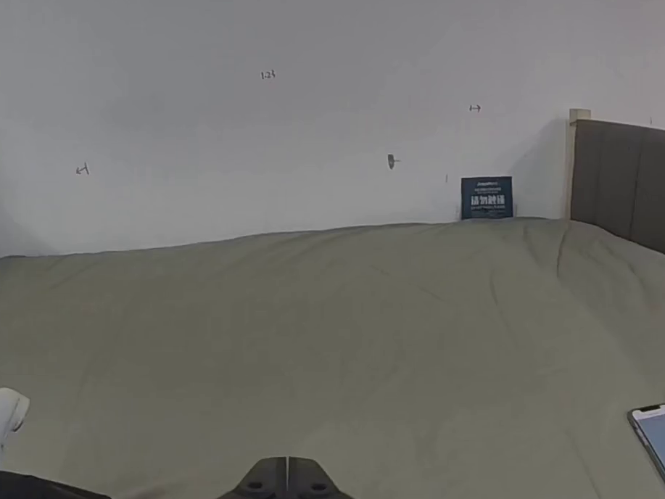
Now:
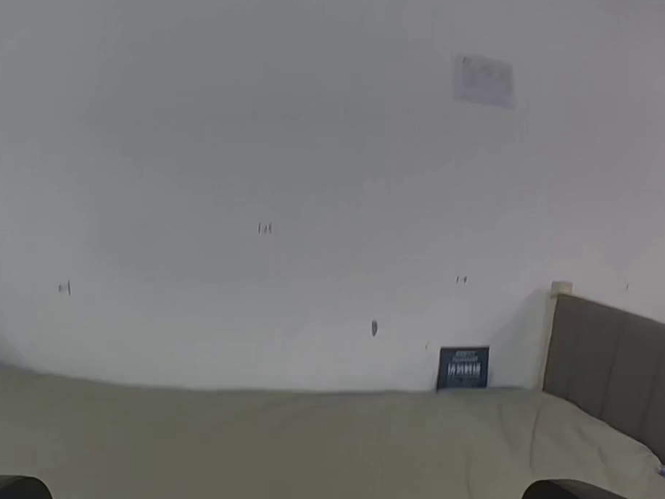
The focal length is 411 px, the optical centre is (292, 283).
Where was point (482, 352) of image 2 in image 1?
[505, 183]
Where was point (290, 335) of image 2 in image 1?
[306, 176]
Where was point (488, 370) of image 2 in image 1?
[512, 200]
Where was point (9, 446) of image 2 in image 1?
[39, 311]
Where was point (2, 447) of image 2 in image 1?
[32, 313]
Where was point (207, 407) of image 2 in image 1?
[229, 251]
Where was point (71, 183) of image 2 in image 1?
[73, 70]
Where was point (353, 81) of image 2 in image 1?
out of view
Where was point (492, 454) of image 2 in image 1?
[517, 265]
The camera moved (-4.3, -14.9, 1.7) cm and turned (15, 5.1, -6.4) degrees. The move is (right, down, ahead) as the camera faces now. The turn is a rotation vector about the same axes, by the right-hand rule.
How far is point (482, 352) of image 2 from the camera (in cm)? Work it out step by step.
Same point in image 1: (505, 183)
Lens distortion: too large to triangulate
Depth ≈ 121.8 cm
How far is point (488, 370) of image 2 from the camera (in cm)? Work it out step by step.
Same point in image 1: (512, 200)
Lens distortion: too large to triangulate
Depth ≈ 122.5 cm
